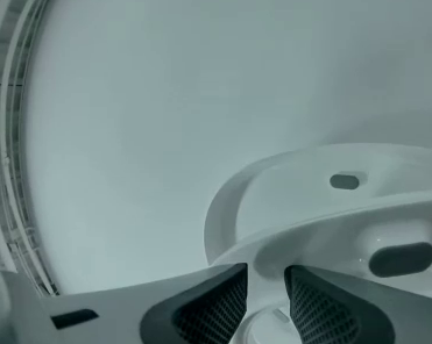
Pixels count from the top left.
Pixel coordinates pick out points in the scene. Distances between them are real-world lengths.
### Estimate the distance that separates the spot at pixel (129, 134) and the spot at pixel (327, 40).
~475 millimeters.

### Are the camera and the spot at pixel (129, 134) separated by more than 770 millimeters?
No.

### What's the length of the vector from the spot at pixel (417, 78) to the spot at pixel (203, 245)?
~552 millimeters.

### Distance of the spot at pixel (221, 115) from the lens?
~325 millimeters.

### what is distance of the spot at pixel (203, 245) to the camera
~379 millimeters.

